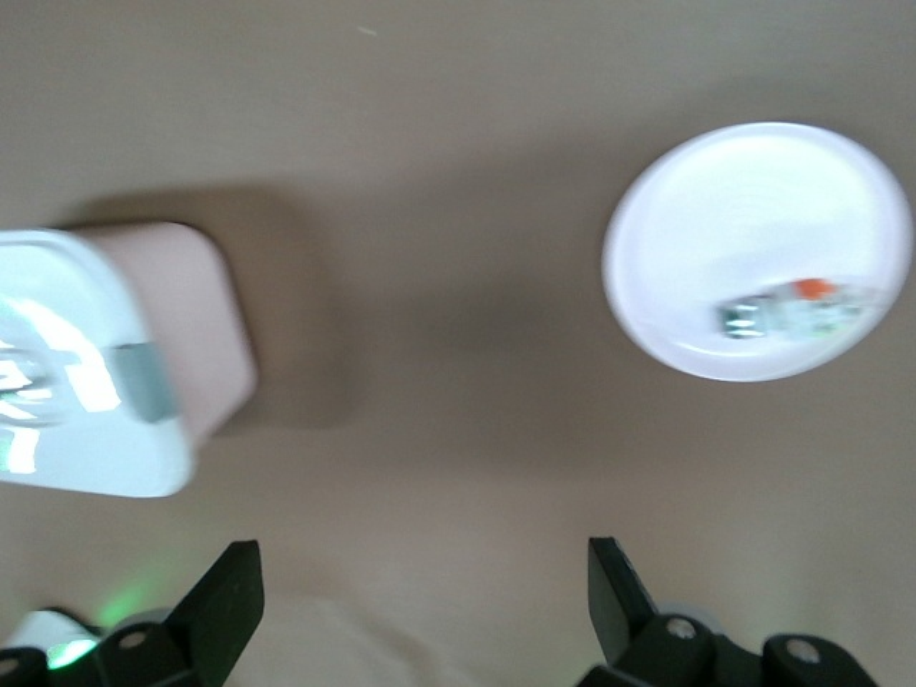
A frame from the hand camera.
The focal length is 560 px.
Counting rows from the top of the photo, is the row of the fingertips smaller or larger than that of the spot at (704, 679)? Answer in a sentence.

The row number is smaller for the fingertips.

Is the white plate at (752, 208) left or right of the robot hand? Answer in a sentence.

To center on the white plate at (752, 208), the arm must translate right.

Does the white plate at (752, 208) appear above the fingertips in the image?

Yes.

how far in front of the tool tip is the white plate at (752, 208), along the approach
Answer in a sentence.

Moving straight along its axis, the tool tip reaches the level of the white plate at (752, 208) after 225 millimetres.

